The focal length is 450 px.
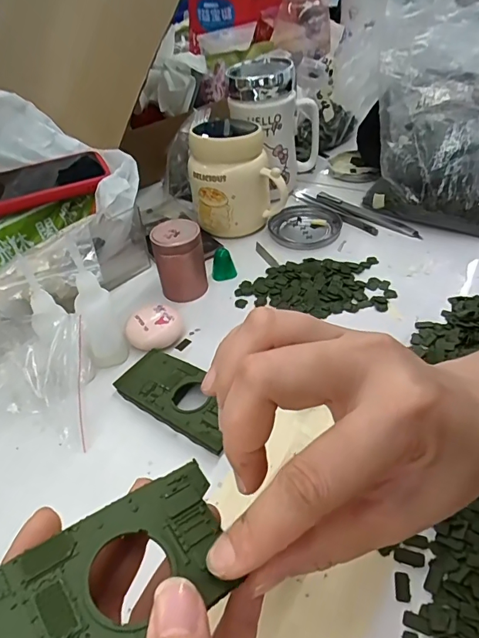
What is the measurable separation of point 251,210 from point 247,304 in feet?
0.40

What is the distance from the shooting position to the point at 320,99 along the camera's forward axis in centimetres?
62.7

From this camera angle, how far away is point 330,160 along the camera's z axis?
2.050ft

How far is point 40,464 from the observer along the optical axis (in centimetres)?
31.5

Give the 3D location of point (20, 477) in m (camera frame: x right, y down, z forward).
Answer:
(-0.149, 0.108, 0.309)

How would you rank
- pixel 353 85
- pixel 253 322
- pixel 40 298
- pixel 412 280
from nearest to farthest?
pixel 253 322 < pixel 40 298 < pixel 412 280 < pixel 353 85

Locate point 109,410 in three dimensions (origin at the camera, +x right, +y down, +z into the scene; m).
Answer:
(-0.099, 0.069, 0.344)

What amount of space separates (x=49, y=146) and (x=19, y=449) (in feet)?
1.08

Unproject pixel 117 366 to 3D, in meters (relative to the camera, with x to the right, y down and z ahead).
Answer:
(-0.101, 0.039, 0.377)

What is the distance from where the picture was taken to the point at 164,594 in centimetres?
13.8

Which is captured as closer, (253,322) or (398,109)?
(253,322)

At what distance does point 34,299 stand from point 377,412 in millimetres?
268

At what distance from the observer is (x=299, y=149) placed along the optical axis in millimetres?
633

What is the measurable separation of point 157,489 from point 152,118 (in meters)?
0.55

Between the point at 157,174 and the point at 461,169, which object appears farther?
the point at 157,174

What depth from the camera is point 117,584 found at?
167 millimetres

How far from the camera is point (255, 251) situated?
0.49 meters

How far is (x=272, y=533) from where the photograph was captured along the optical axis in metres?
0.14

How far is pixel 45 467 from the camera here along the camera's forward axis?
0.31 metres

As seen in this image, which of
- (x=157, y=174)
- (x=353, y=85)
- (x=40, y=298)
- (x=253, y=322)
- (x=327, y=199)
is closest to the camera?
(x=253, y=322)

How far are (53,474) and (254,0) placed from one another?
98.5 cm

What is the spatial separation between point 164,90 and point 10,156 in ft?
0.69

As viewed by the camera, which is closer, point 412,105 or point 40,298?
point 40,298
